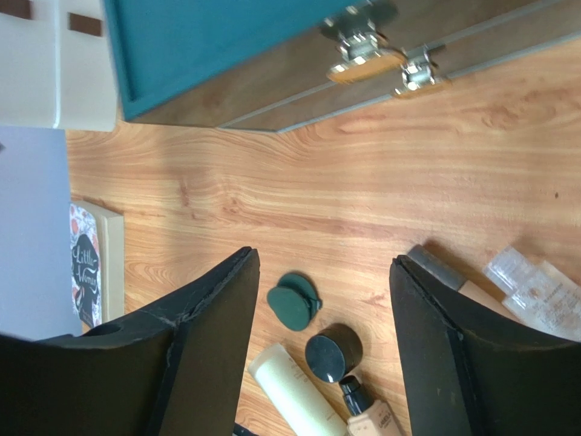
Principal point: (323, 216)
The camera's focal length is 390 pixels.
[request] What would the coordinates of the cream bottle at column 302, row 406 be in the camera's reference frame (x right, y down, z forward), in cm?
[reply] (-2.0, 18.1, 37.1)
